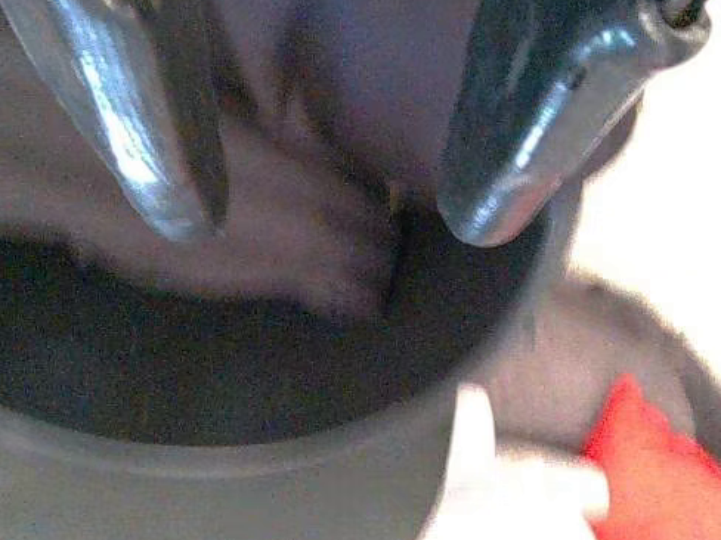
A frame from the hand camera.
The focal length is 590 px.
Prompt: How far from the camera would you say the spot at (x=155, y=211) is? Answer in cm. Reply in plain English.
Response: I'd estimate 8.1 cm.

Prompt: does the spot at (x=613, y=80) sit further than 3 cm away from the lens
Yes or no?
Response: Yes

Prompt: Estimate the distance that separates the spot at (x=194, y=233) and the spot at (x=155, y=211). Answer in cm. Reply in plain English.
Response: It's about 1.0 cm.

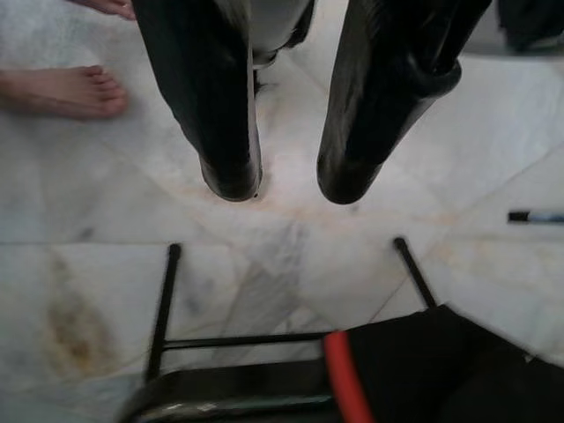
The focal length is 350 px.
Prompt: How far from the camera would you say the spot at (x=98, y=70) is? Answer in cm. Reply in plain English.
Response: I'd estimate 53.6 cm.

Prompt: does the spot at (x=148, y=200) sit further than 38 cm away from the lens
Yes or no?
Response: Yes

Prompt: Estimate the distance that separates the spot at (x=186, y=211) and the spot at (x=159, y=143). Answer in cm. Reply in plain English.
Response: It's about 12.4 cm.

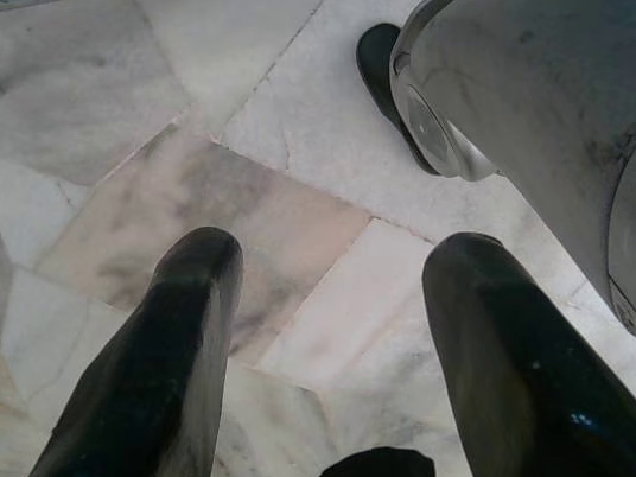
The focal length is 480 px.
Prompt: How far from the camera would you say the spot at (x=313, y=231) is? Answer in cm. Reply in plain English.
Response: I'd estimate 62.8 cm.

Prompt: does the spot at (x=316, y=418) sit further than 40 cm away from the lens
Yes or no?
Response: Yes

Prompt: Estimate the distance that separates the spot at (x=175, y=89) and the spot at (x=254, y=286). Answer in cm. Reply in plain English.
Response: It's about 27.5 cm.

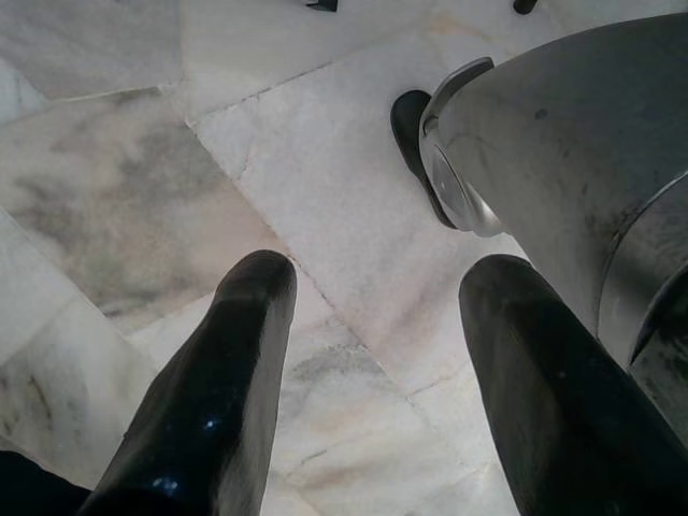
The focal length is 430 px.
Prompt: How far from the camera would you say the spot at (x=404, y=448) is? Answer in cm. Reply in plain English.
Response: I'd estimate 69.0 cm.

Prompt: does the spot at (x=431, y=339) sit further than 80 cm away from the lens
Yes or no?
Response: No

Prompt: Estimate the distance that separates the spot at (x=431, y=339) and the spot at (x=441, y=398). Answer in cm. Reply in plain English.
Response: It's about 10.1 cm.

